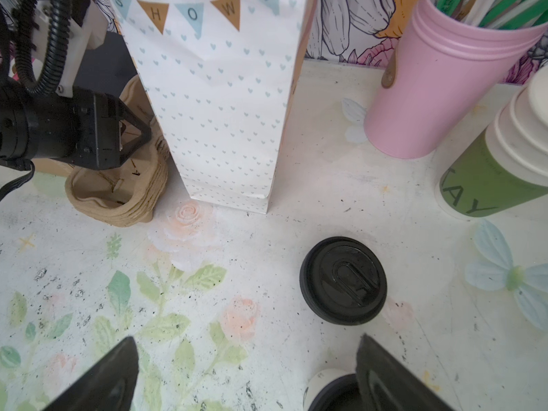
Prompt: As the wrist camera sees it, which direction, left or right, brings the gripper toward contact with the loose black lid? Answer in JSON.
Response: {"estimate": "right"}

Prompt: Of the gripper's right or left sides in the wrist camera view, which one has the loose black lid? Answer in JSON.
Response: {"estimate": "right"}

